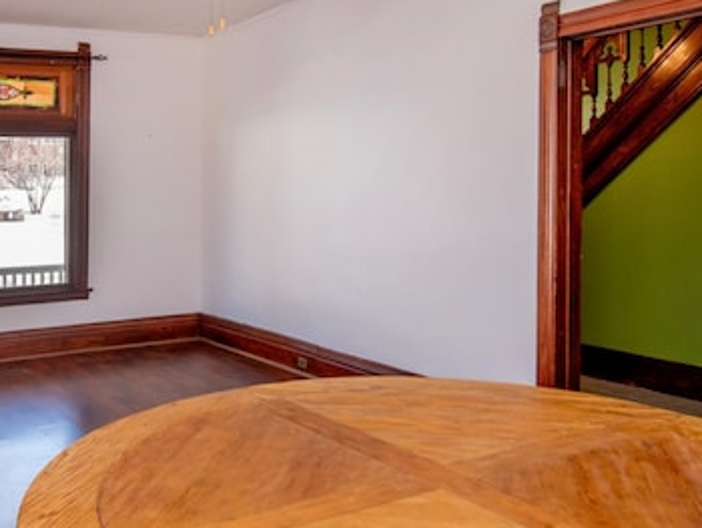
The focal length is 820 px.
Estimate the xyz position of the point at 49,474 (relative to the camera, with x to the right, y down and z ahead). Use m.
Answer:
(-0.54, 0.38, 1.46)

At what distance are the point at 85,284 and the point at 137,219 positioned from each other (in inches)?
25.8

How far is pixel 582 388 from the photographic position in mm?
5055

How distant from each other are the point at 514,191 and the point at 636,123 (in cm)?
166

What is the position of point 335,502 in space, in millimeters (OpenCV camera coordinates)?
(-28, 386, 1373)

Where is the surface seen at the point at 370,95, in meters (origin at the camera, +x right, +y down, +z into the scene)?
(0.11, -0.98, 4.71)

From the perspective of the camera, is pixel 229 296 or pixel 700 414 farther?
pixel 229 296

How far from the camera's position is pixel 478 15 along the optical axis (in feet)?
13.0

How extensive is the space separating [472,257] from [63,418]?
2405 millimetres

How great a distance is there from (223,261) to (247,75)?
1.48m

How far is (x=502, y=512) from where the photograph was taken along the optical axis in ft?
4.43

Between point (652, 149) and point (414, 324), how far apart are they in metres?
1.98

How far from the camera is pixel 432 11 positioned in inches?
166

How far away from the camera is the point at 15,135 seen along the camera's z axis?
5771 millimetres

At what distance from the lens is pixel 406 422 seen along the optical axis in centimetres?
181

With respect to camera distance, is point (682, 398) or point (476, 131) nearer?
point (476, 131)

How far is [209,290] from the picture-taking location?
665cm

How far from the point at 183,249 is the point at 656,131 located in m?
3.64

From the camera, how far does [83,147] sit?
604cm

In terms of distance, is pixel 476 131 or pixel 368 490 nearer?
pixel 368 490

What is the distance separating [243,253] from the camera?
20.1 feet

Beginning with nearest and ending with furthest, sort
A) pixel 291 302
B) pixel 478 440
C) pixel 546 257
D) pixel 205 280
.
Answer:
1. pixel 478 440
2. pixel 546 257
3. pixel 291 302
4. pixel 205 280

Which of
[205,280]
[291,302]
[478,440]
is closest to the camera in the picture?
[478,440]
